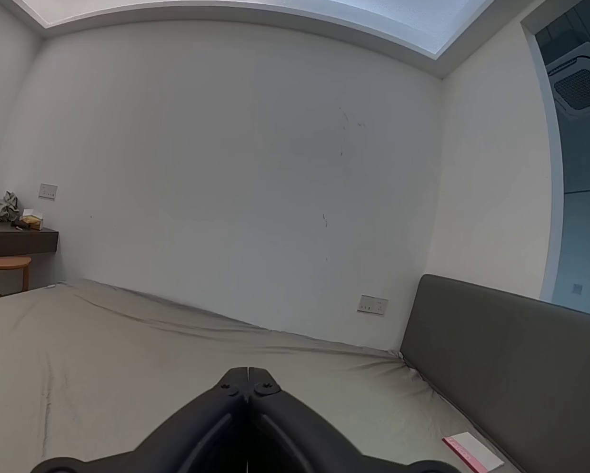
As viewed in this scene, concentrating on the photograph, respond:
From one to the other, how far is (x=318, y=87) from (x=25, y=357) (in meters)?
1.86

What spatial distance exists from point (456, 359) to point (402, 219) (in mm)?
831

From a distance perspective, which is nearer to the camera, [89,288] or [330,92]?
[89,288]

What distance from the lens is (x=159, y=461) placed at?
0.04 metres

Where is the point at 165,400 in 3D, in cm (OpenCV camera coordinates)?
(-33.7, 44.4, 57.8)

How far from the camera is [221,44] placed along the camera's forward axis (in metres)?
1.42

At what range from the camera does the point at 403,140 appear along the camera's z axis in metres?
1.54

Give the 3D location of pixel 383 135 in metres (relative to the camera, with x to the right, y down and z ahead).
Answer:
(0.543, -0.604, 1.526)

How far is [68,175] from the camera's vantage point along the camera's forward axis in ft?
4.24

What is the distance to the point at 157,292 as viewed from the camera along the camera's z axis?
4.475 feet

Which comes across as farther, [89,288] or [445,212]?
[445,212]

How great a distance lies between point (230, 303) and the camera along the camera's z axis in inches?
55.54

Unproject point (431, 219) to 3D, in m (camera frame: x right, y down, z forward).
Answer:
(0.845, -0.113, 1.556)

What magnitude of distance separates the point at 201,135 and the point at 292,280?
964 millimetres

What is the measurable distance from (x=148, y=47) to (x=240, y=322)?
1886 mm

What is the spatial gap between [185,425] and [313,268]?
1.42 m

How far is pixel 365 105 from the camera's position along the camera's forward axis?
1.52m

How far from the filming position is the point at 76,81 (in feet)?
4.22

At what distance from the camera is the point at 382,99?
1.53 metres

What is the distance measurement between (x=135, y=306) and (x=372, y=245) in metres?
1.32
